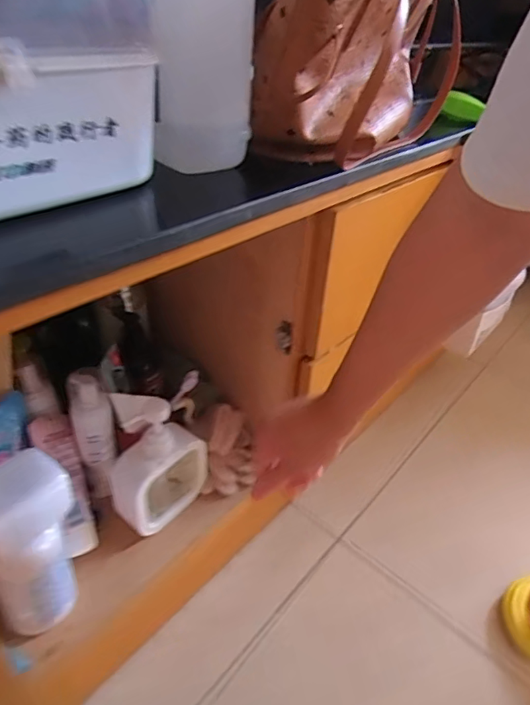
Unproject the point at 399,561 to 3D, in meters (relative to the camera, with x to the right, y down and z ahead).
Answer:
(0.208, 0.313, 0.805)

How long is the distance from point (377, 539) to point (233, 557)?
229mm

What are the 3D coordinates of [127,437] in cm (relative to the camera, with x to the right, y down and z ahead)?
(-17.5, 10.4, 69.0)

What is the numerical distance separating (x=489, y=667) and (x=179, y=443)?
518mm

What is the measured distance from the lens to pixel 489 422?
1.059 m

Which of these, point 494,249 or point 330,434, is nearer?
point 494,249

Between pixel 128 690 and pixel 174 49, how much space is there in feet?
2.286

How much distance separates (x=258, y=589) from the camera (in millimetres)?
755

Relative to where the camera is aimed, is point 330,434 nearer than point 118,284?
No

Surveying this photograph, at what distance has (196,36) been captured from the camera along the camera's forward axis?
0.425 meters

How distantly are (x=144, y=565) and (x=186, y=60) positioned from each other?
0.570 metres

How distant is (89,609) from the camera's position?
62.0 centimetres

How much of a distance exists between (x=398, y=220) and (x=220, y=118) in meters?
0.288

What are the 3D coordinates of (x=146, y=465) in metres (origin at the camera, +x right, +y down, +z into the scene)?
(-0.137, 0.128, 0.627)

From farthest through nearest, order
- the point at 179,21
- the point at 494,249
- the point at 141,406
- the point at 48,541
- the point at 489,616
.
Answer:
the point at 489,616 → the point at 141,406 → the point at 48,541 → the point at 179,21 → the point at 494,249

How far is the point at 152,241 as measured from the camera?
358 mm

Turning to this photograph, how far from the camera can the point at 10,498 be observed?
48.9cm

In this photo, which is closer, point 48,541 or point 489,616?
point 48,541

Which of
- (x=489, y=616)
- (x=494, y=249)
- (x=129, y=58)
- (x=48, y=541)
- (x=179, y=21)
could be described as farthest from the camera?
(x=489, y=616)

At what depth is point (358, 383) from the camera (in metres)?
0.431

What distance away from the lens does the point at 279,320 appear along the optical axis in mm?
647

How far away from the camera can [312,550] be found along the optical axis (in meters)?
0.807

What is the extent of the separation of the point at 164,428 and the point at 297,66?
0.427 metres
